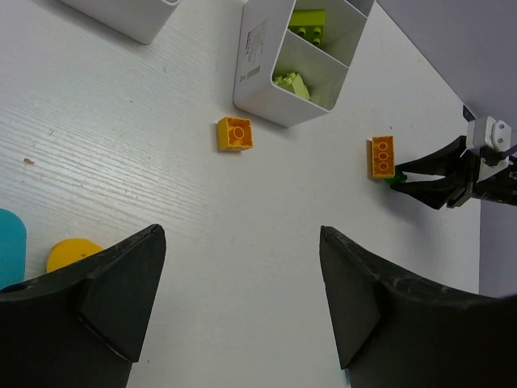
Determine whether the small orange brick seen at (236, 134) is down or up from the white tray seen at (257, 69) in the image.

Down

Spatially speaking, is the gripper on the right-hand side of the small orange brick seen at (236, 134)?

Yep

